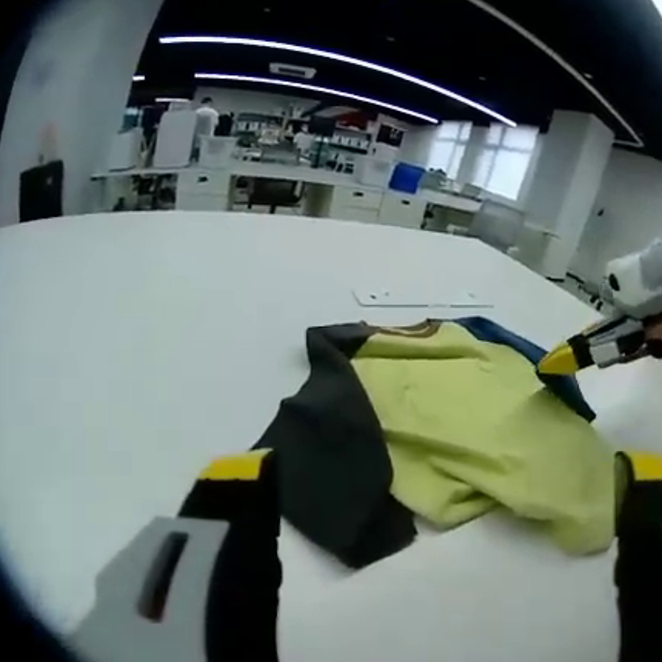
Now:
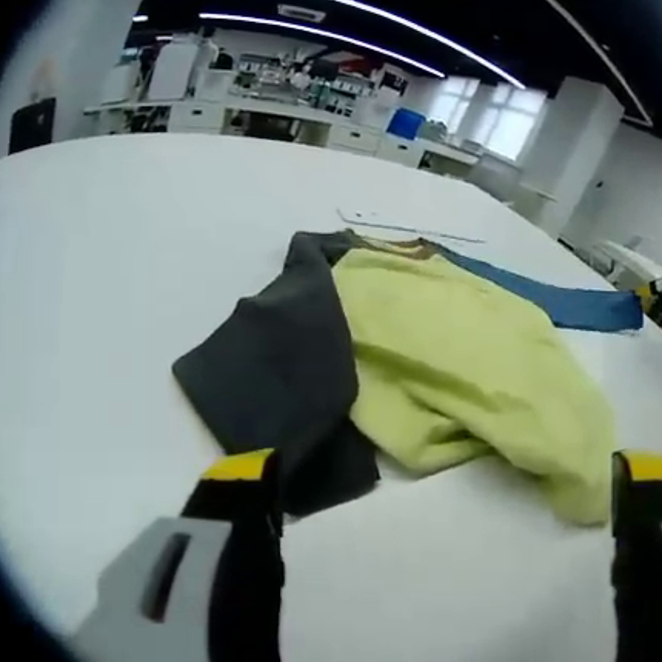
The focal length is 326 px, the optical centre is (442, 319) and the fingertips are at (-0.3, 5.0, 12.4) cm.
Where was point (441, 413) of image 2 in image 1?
[459, 479]
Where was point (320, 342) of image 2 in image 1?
[359, 438]
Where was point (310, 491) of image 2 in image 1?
[363, 549]
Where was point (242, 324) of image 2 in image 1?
[288, 425]
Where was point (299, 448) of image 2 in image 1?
[353, 520]
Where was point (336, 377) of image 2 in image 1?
[376, 466]
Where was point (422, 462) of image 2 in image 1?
[447, 518]
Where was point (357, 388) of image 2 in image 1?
[392, 470]
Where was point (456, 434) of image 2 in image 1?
[472, 495]
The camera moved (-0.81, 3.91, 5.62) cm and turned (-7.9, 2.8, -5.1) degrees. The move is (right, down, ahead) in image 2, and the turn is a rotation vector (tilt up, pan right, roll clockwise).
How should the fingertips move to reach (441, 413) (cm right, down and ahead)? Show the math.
Same point in image 1: (459, 479)
Lens distortion: too large to triangulate
Depth ≈ 21.9 cm
Right of the camera ≈ -0.1 cm
Down from the camera ≈ 6.5 cm
From the fingertips = (right, down, depth) - fingertips = (-0.1, 6.5, 21.9) - (-0.3, 5.0, 12.4) = (0.2, 1.5, 9.5) cm
Would closing now pinch that exact spot? no
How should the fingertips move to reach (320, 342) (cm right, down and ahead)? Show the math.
Same point in image 1: (359, 438)
Lens distortion: too large to triangulate
Depth ≈ 21.4 cm
Right of the camera ≈ -8.4 cm
Down from the camera ≈ 1.6 cm
From the fingertips = (right, down, depth) - fingertips = (-8.4, 1.6, 21.4) - (-0.3, 5.0, 12.4) = (-8.1, -3.4, 9.0) cm
Would closing now pinch that exact spot? no
